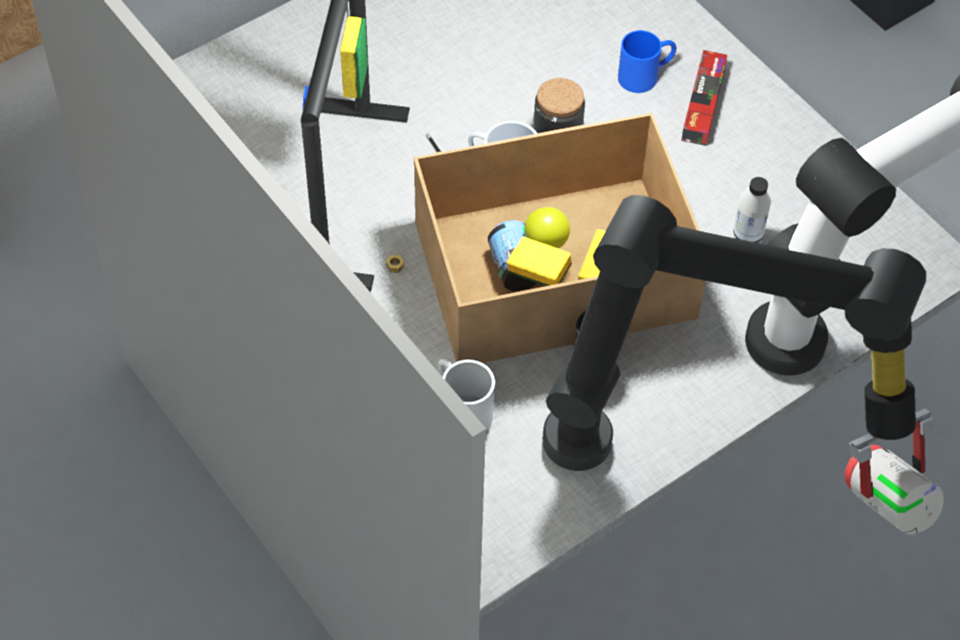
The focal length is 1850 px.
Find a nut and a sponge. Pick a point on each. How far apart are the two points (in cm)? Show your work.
Nut: at (394, 260), depth ≈ 303.7 cm
Sponge: at (353, 57), depth ≈ 289.8 cm
Offset across the image ≈ 31.9 cm
Depth offset = 303.7 − 289.8 = 13.9 cm
Distance = √(offset across the image² + depth offset²) = √(31.9² + 13.9²) = 34.8 cm
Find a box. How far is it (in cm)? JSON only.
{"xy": [704, 98], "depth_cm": 320.6}
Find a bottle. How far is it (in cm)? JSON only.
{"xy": [753, 211], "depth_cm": 298.6}
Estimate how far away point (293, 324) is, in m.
2.653
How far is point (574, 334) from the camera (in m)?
2.932
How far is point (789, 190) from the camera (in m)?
3.140
